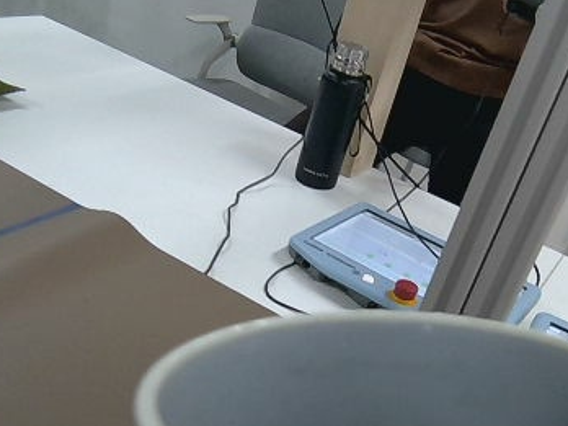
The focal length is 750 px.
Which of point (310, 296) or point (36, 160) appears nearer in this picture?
point (310, 296)

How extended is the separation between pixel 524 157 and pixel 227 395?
0.405 metres

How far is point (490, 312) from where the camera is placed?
1.777ft

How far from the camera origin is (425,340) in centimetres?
14.5

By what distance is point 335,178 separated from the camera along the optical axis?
1.225 meters

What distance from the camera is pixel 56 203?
30.14 inches

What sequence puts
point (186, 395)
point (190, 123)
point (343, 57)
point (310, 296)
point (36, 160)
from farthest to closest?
1. point (190, 123)
2. point (343, 57)
3. point (36, 160)
4. point (310, 296)
5. point (186, 395)

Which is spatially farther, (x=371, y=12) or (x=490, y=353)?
(x=371, y=12)

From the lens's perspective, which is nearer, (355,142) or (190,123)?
(355,142)

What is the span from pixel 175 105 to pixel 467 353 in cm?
129.8

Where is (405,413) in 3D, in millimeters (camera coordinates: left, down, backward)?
(-24, 40, -146)

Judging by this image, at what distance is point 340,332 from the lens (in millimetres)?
146

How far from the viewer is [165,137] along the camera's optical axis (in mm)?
1251

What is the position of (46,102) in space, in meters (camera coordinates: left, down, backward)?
(0.385, -0.179, -1.266)

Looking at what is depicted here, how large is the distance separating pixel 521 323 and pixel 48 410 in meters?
0.636

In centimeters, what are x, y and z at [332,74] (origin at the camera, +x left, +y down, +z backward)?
(-7.3, -20.9, -116.2)

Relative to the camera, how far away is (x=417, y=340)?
0.145 m

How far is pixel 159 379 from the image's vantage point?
0.401 feet

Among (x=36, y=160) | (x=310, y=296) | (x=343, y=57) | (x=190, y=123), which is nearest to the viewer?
(x=310, y=296)

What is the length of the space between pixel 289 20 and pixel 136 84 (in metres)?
1.226

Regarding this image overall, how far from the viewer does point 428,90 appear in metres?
1.593

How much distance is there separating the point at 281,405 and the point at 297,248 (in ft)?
2.685

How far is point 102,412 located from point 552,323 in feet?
2.017
